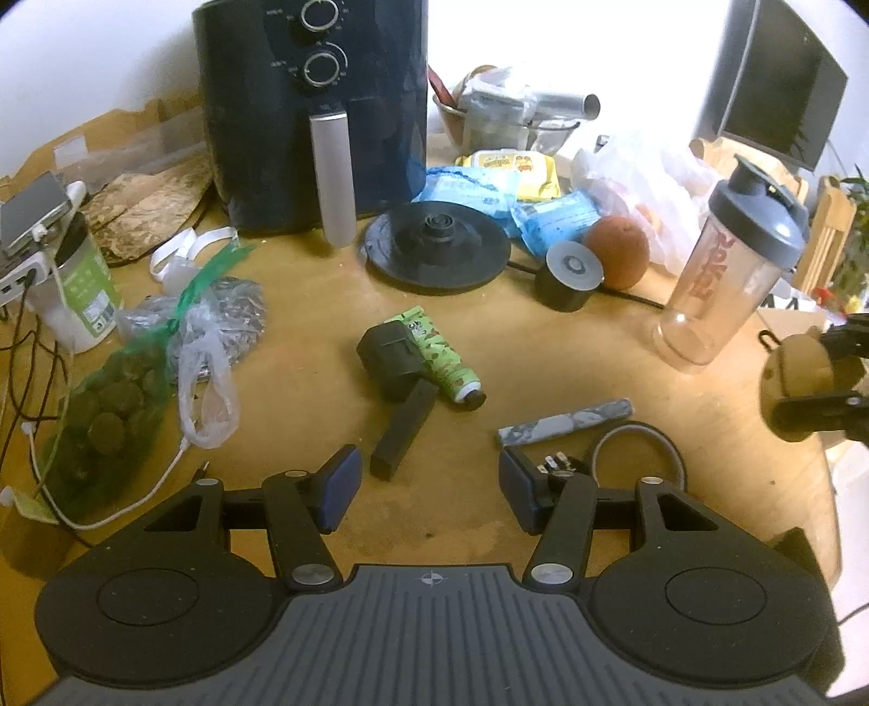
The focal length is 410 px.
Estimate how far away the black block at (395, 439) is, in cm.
25.3
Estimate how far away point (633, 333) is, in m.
0.331
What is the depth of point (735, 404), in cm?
28.9
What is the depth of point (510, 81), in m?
0.371
